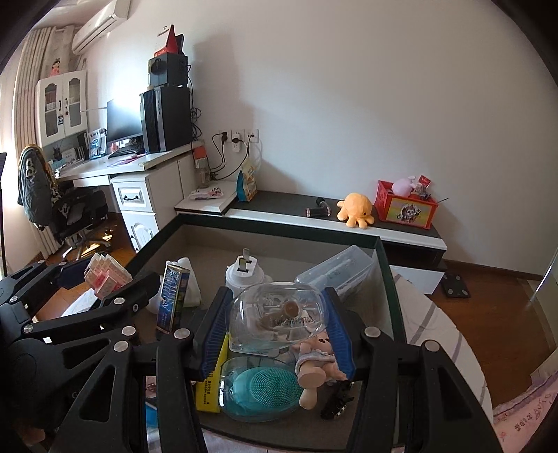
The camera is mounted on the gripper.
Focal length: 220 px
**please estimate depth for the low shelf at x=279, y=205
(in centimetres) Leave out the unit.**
114.1

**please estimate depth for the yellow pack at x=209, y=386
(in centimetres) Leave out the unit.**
13.9

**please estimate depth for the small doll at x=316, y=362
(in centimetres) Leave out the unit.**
12.1

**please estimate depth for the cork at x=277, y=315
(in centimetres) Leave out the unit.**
10.6

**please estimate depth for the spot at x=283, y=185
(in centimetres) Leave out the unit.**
127.2

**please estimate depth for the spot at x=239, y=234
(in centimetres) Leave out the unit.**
28.6

